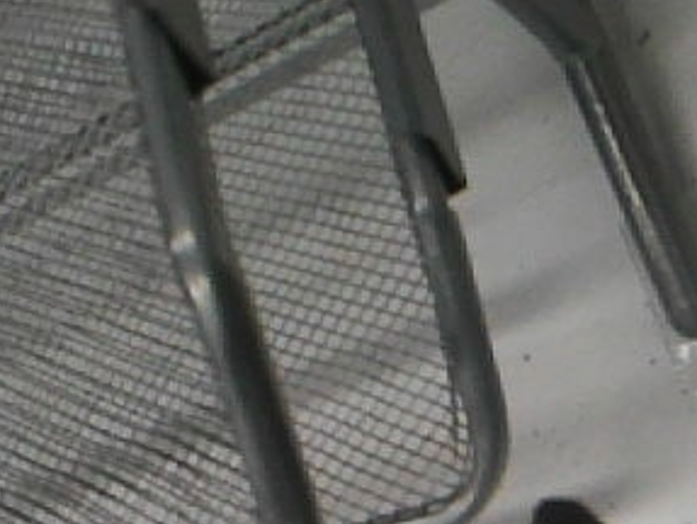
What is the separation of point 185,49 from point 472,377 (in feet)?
0.258

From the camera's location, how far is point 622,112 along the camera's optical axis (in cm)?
23.3

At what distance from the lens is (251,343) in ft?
0.432

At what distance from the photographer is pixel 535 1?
0.722 ft

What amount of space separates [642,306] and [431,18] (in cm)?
8.3

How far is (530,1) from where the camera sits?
8.64 inches

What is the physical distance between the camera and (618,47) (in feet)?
0.813

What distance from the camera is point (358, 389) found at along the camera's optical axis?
0.891 feet

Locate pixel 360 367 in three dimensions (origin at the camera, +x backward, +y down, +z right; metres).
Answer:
(-0.272, 0.024, 0.003)

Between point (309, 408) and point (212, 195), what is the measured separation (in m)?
0.148

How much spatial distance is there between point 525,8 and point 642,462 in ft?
0.295

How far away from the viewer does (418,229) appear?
185mm

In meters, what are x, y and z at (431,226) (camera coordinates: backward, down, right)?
(-0.184, -0.005, 0.013)

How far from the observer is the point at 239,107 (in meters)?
0.293

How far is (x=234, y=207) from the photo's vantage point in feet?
0.965

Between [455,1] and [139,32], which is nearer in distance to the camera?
[139,32]

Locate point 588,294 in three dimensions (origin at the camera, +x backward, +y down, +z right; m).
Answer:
(-0.245, 0.007, 0.049)

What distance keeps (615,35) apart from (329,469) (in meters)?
0.114

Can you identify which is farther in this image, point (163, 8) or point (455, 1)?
point (455, 1)

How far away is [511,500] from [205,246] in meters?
0.136
